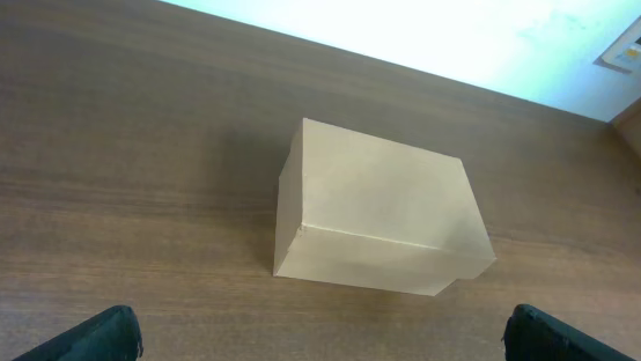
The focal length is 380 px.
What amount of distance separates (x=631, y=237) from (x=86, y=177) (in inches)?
33.84

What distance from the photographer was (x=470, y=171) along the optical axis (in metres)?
0.62

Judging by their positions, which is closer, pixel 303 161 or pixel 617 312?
pixel 303 161

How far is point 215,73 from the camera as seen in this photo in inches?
21.85

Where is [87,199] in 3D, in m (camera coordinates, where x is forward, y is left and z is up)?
(0.366, 0.226, -0.019)

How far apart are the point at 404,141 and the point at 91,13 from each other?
500 mm

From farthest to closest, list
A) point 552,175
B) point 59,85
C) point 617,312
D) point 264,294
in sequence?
1. point 552,175
2. point 617,312
3. point 59,85
4. point 264,294

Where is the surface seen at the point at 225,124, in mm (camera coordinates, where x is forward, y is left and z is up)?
(496, 125, 73)

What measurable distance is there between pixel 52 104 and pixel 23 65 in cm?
7.2

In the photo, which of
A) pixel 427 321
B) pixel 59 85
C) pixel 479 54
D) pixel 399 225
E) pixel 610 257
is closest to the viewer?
pixel 399 225

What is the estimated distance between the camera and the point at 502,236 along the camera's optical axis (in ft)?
1.78

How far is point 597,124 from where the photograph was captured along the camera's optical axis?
95.3 centimetres

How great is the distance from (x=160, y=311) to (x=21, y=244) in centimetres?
13.1

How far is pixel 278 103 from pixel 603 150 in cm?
78.9

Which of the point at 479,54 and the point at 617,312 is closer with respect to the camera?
the point at 617,312

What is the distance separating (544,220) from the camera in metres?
0.61

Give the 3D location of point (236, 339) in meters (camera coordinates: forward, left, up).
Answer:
(0.330, 0.074, -0.141)

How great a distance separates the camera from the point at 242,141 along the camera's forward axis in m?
0.49

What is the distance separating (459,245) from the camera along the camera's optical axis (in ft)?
1.15

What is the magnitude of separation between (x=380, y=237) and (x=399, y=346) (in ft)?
0.44

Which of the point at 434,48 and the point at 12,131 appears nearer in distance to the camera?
the point at 12,131

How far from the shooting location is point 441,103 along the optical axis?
735mm

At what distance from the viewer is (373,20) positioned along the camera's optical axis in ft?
2.29
